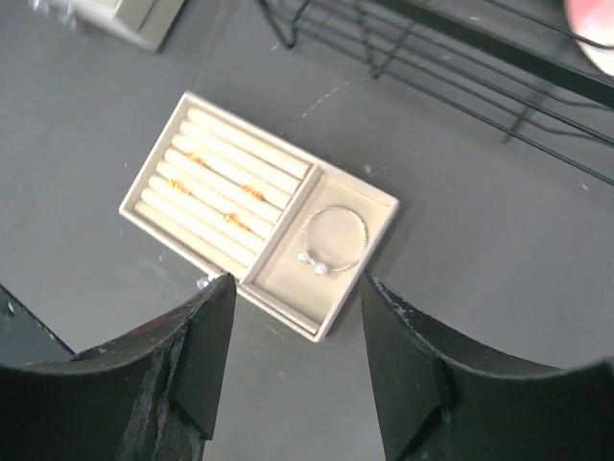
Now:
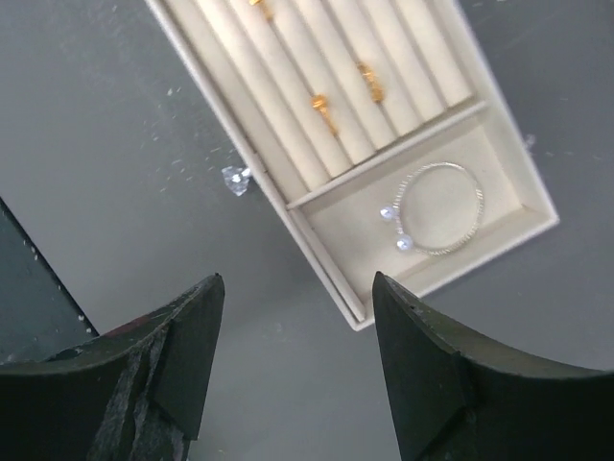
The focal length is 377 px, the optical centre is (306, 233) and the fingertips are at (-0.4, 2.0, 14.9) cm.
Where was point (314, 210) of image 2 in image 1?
[255, 276]
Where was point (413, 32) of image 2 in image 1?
[261, 156]
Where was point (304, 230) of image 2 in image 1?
[251, 291]
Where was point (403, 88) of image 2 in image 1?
[271, 185]
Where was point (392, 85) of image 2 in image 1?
[265, 187]
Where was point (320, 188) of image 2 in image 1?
[252, 262]
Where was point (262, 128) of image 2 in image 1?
[208, 248]
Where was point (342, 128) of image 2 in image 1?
[249, 223]
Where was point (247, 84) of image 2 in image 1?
[190, 230]
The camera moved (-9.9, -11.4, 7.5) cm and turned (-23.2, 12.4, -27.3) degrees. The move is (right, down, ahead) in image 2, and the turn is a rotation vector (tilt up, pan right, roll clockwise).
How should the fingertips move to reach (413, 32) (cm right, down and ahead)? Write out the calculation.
In image 1: (261, 156)
Lens distortion: small
Corrected for the turn = (261, 156) rotated by (23.2, -12.4, 27.3) degrees = (253, -70)
Parallax in x = 253 - 413 = -160 px
Pixels from centre = 253 - 306 = -53 px
Depth = (focal length * move right - pixels from centre * move ahead) / parallax = (377 * (-9.9) - (-53) * 7.5) / (-160) = (-3732.3 - (-397.5)) / (-160) = -3334.8 / (-160) = 20.8 cm
Right of the camera = (x - centre x) * depth / focal length = (413 - 306) * 20.8 / 377 = 5.9 cm
Down from the camera = (y - centre y) * depth / focal length = (32 - 233) * 20.8 / 377 = -11.1 cm
Offset = (right, down, depth) - fingertips = (5.9, -11.1, 20.8) - (-0.4, 2.0, 14.9) = (6.3, -13.1, 5.9) cm
Is that point where the fingertips would close? no
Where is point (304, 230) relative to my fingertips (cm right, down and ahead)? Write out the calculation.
In image 1: (251, 291)
Lens distortion: small
Corrected for the turn = (251, 291) rotated by (23.2, -12.4, 27.3) degrees = (177, 83)
Parallax in y = 83 - 230 = -147 px
Pixels from centre = 83 - 233 = -150 px
Depth = (focal length * move down - pixels from centre * move ahead) / parallax = (377 * (-11.4) - (-150) * 7.5) / (-147) = (-4297.8 - (-1125)) / (-147) = -3172.8 / (-147) = 21.6 cm
Right of the camera = (x - centre x) * depth / focal length = (304 - 306) * 21.6 / 377 = -0.1 cm
Down from the camera = (y - centre y) * depth / focal length = (230 - 233) * 21.6 / 377 = -0.2 cm
Offset = (right, down, depth) - fingertips = (-0.1, -0.2, 21.6) - (-0.4, 2.0, 14.9) = (0.3, -2.2, 6.7) cm
Is that point where the fingertips would close? no
